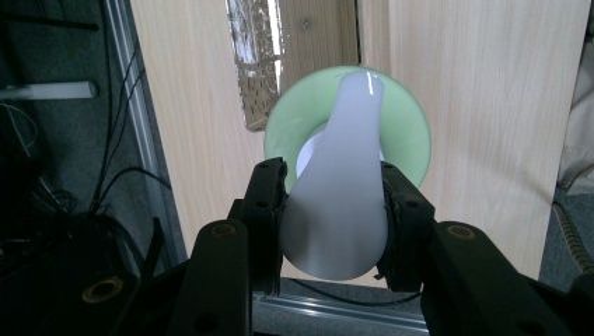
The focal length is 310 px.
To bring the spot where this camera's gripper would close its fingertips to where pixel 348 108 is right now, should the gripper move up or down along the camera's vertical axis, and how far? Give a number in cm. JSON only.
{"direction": "up", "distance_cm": 3.1}

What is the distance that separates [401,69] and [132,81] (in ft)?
3.947

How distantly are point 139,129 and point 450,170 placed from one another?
1.283 meters

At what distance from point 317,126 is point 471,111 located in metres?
0.322

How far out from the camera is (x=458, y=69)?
1.257ft

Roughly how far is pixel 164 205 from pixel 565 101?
1.446 metres

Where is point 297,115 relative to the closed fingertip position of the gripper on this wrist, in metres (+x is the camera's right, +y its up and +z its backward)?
(-0.009, 0.035, -0.048)

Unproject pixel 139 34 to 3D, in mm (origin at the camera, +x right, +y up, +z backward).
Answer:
(-255, 216, -487)

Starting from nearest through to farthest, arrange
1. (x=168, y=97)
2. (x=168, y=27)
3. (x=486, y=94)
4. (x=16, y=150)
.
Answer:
(x=486, y=94), (x=168, y=27), (x=168, y=97), (x=16, y=150)

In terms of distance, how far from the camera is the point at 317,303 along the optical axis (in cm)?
137.7

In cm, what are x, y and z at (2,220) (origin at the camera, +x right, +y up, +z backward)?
(-138.3, -24.5, -141.8)

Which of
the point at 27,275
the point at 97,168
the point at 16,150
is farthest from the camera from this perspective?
the point at 16,150

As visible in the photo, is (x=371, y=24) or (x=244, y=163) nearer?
(x=371, y=24)

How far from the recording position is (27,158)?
1.526 metres

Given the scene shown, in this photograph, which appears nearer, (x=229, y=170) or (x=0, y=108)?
(x=229, y=170)

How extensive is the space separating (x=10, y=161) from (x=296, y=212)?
1949 mm

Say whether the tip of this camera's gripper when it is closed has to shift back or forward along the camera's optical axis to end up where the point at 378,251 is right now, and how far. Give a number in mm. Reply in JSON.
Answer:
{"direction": "back", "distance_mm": 29}

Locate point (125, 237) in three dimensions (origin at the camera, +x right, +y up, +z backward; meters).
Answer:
(-0.881, -0.354, -1.550)

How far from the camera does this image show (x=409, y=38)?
387 mm

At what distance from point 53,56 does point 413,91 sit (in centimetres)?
156.6

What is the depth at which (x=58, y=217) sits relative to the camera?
5.322 ft

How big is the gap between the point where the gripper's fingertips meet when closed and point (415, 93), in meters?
0.346

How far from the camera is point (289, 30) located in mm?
419

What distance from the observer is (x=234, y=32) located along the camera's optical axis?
14.62 inches

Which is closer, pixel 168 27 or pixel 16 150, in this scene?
pixel 168 27

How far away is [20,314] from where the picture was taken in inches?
46.26

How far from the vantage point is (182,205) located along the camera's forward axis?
22.90 inches
